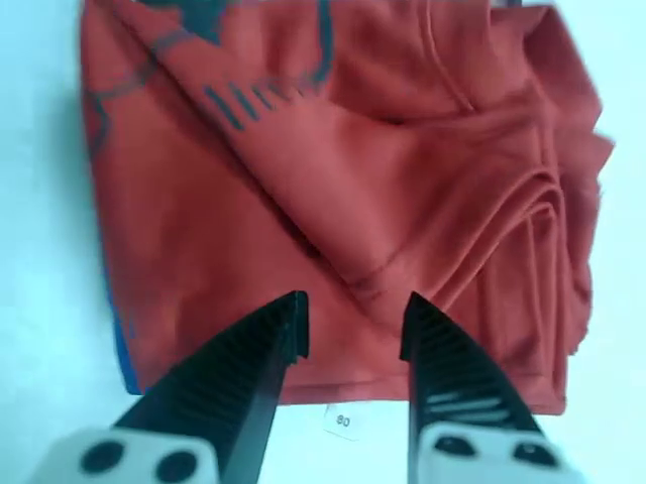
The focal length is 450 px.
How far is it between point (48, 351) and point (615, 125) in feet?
0.976

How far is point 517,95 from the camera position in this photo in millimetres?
209

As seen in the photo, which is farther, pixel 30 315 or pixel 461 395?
pixel 30 315

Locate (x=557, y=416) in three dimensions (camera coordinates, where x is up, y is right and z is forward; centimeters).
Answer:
(-9.0, 11.7, 23.7)

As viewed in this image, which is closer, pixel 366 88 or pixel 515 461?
pixel 515 461

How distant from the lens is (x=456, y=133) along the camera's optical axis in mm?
201

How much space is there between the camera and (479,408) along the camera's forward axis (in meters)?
0.088

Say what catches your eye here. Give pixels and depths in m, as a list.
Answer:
- small white tag (342, 419): 0.224 m

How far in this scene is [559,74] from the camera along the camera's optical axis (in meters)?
0.223

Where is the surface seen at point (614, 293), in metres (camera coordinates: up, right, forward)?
(-0.027, 0.148, 0.240)

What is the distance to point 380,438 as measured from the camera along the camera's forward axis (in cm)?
22.6

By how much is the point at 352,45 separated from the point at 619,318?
0.194 meters

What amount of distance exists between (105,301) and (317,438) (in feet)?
0.389

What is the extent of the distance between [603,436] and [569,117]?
167 millimetres

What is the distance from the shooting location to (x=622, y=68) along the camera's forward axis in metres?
0.237

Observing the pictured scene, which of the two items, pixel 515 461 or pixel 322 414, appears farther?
pixel 322 414

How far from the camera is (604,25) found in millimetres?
235

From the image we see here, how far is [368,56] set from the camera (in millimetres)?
200
